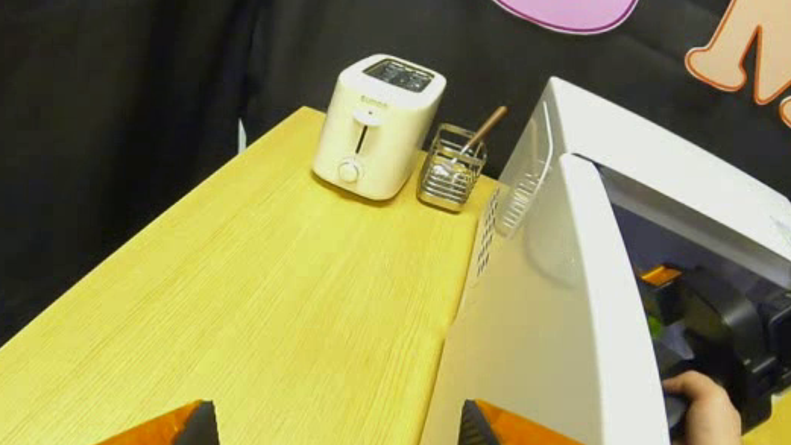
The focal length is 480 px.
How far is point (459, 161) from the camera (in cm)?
63.9
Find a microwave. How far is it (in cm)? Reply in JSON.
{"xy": [679, 192], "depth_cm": 32.3}
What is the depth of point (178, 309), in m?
0.392
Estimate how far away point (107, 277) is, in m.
0.395
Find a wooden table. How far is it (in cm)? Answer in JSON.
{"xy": [269, 313], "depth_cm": 41.8}
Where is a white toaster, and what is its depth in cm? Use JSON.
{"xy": [375, 123], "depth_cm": 56.5}
